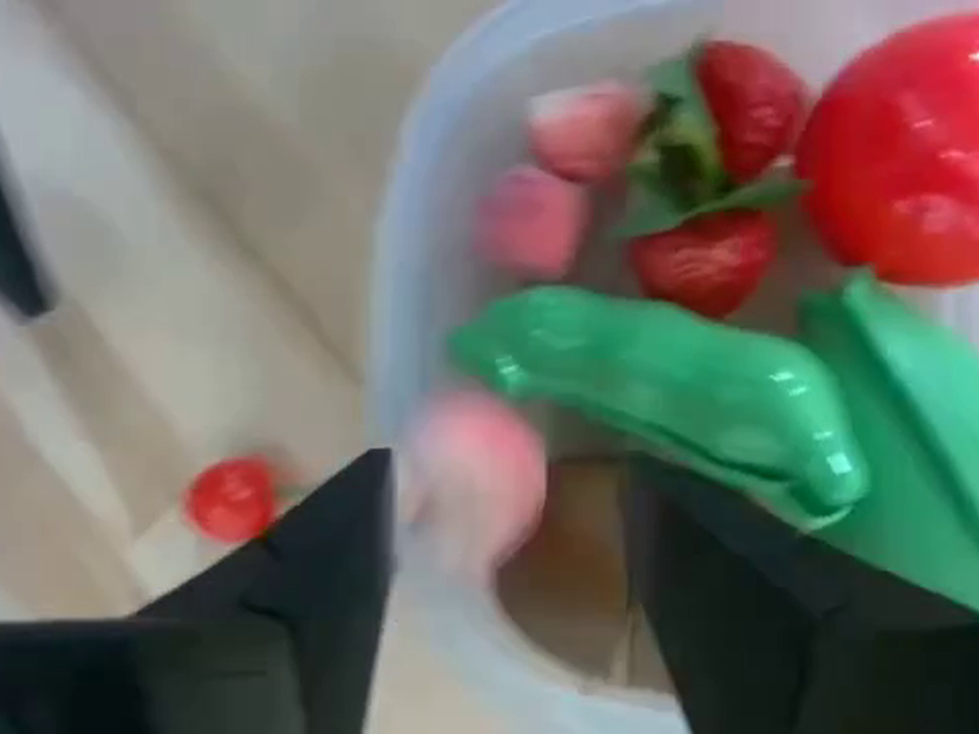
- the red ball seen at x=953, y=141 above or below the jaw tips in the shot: Above
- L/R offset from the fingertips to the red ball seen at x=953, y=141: Right: 8cm
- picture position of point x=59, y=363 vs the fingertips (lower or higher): Higher
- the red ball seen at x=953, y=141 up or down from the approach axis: Up
